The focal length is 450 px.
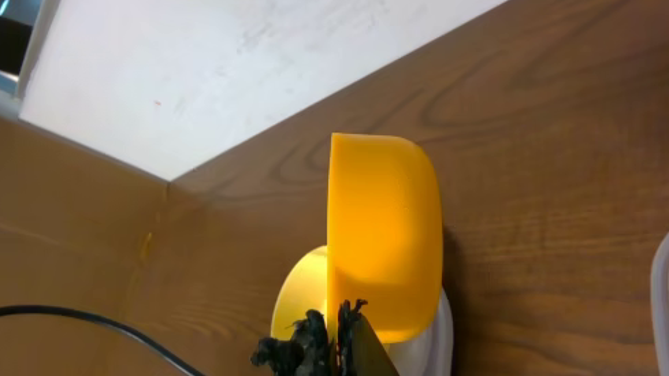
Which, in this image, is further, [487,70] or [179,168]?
[179,168]

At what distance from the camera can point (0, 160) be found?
0.885 metres

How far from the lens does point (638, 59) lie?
329mm

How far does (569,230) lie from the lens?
317mm

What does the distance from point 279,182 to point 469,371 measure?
41.0 cm

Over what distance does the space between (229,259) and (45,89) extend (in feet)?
1.567

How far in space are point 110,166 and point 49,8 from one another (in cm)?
49.1

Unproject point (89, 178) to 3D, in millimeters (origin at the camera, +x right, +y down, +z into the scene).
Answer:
(-557, -22, 988)

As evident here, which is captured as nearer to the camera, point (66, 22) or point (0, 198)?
point (66, 22)

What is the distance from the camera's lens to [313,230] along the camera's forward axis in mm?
550

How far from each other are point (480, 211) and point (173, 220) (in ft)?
2.507

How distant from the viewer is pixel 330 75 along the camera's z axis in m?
0.610

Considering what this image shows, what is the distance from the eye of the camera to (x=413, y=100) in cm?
50.2

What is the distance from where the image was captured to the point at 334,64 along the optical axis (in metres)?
0.587

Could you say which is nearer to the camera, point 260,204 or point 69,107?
point 260,204

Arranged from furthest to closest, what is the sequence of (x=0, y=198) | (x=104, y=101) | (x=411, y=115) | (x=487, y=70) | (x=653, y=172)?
(x=0, y=198)
(x=104, y=101)
(x=411, y=115)
(x=487, y=70)
(x=653, y=172)

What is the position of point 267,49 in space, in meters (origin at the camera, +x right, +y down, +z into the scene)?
(-0.088, -0.182, 0.583)

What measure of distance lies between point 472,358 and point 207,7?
0.477m

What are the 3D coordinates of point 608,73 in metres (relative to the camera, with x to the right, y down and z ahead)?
(0.208, -0.087, 0.342)

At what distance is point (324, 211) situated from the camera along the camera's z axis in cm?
54.8

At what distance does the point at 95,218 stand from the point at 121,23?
546 millimetres

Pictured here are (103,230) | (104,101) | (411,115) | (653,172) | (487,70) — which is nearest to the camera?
(653,172)

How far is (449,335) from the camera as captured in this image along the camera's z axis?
33.7cm
